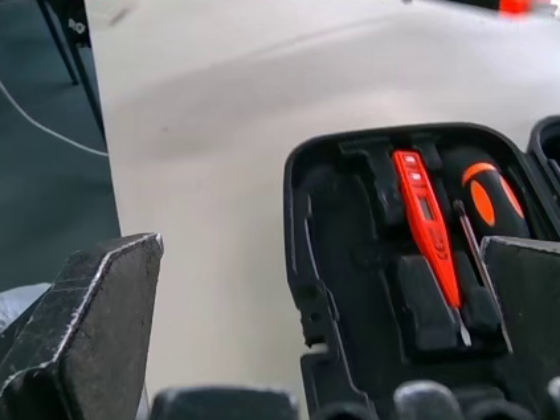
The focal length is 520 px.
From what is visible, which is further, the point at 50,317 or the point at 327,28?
the point at 327,28

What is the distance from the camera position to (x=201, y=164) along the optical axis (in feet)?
1.092

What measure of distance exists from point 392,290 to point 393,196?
0.057m

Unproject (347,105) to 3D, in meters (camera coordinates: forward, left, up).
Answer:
(0.362, -0.047, 0.071)

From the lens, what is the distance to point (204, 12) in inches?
17.69

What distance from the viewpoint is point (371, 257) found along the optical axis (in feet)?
0.874

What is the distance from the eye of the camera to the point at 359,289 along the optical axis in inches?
10.02

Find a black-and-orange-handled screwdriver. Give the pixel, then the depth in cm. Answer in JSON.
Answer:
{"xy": [482, 204], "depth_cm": 27.5}

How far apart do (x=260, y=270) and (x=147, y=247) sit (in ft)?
0.608

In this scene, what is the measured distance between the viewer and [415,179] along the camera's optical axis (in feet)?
0.946

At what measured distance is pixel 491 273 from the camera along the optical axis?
0.098m

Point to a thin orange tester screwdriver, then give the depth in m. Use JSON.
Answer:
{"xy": [421, 219], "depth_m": 0.271}

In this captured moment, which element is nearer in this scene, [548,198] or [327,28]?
[548,198]

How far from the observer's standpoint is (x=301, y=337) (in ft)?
0.830

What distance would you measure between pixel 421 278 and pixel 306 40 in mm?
238

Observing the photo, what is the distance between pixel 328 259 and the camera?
0.268 metres

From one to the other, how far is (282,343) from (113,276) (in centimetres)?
18.5

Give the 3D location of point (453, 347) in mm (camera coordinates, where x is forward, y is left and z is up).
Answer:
(228, -77, -61)

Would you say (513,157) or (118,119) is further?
(118,119)
